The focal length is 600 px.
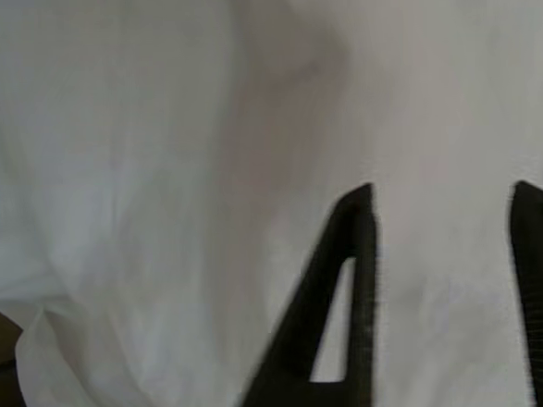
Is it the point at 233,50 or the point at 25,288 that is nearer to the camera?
the point at 233,50

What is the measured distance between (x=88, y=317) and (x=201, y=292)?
0.135 feet

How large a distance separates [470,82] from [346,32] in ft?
0.125

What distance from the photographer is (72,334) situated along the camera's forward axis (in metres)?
0.223

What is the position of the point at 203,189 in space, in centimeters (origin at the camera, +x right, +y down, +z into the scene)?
(-1.8, -0.4, 17.1)

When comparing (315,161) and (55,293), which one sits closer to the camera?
(315,161)

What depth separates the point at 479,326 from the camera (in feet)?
0.590

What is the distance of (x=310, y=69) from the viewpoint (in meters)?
0.146

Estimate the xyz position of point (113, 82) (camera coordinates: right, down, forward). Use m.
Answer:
(-0.036, -0.028, 0.151)

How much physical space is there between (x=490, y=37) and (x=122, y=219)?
11.1 cm

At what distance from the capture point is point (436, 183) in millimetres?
161

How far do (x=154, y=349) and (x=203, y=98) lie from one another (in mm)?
90

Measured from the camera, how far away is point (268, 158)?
16.2 centimetres

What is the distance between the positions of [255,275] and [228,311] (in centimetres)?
1.8

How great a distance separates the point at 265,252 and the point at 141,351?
0.200 feet

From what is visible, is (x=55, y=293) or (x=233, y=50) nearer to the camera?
(x=233, y=50)

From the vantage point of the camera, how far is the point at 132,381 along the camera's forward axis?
213mm

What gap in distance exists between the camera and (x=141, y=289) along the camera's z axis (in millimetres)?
192

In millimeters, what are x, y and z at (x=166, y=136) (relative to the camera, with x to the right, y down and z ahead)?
(-26, -17, 161)

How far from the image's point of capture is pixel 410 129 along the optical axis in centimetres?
15.4

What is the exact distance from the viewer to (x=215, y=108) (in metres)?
0.157
